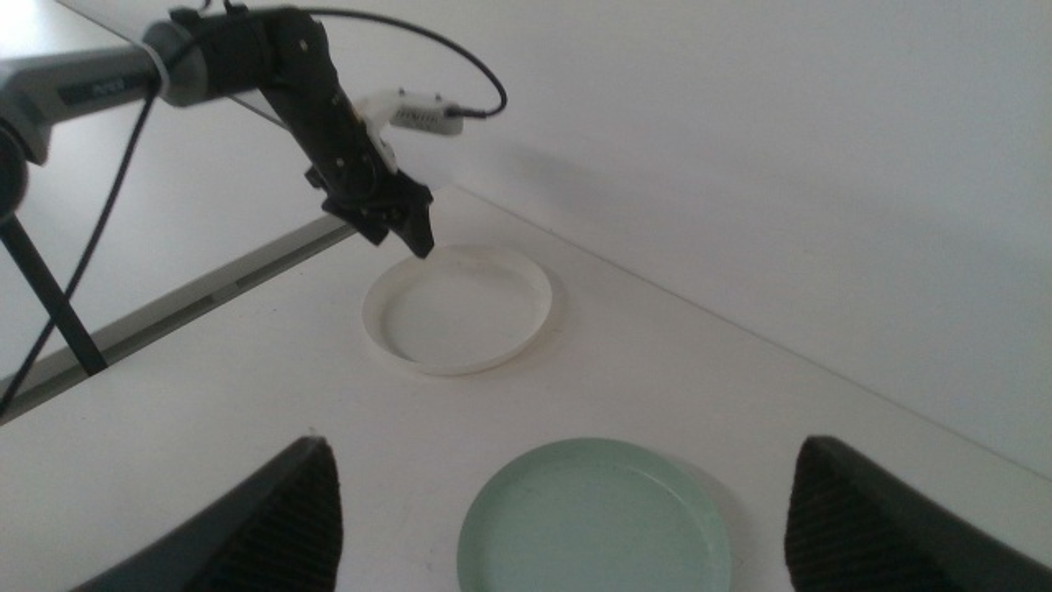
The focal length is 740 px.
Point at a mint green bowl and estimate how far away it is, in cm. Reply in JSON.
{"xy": [594, 518], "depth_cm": 54.7}
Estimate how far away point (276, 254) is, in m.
0.84
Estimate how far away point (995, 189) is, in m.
0.47
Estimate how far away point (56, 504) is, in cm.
57.8
